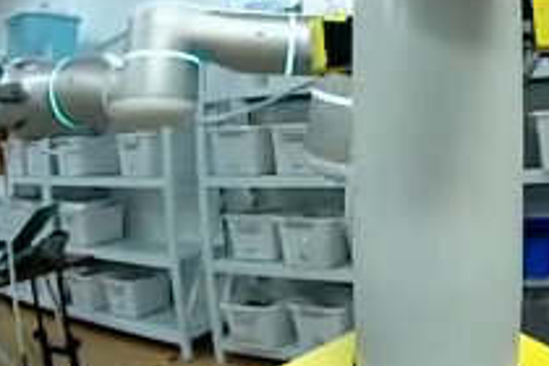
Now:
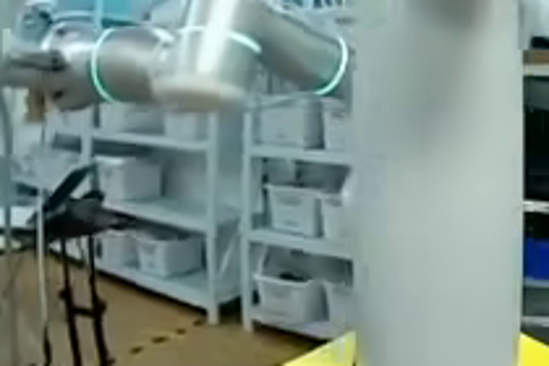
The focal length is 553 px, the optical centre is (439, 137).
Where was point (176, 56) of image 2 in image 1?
[127, 79]
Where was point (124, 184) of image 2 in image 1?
[86, 229]
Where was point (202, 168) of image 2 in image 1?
[161, 206]
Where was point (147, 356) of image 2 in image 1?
out of view
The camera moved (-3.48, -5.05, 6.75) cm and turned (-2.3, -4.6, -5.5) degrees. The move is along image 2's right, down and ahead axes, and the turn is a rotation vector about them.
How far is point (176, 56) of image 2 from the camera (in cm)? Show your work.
In image 1: (127, 79)
Lens distortion: too large to triangulate
Estimated depth ~ 68.0 cm
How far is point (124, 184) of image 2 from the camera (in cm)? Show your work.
In image 1: (86, 229)
Lens distortion: too large to triangulate
Estimated depth ~ 290.8 cm
